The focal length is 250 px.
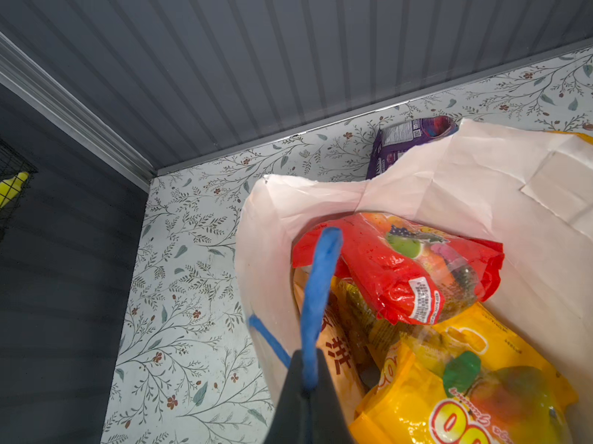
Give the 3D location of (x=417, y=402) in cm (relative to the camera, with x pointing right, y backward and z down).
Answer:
(8.6, -17.2, 12.0)

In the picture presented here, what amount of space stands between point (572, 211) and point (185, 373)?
1.671 ft

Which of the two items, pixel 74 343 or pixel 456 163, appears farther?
pixel 74 343

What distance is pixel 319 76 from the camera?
20.48 inches

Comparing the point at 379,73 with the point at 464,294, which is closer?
the point at 464,294

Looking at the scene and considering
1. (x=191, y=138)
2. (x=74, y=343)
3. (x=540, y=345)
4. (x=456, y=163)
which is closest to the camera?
(x=456, y=163)

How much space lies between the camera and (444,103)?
0.51 meters

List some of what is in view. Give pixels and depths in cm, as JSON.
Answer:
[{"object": "pale-orange pouch", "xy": [335, 353], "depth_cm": 22.4}, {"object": "yellow packet", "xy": [470, 392], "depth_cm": 18.2}, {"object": "red packet", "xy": [401, 269], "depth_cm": 19.0}]

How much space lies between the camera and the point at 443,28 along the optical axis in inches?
18.17

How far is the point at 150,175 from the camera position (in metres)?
0.67

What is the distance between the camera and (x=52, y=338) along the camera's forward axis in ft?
1.38

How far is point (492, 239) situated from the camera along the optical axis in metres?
0.22

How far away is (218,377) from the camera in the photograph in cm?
40.2

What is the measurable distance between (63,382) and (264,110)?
1.948 ft

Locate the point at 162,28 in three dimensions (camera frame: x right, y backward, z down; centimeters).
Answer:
(-22.2, -42.5, -30.2)

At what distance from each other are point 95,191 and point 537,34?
0.97 metres

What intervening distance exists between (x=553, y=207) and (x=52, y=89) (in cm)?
73.5

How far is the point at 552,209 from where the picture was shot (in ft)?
0.54
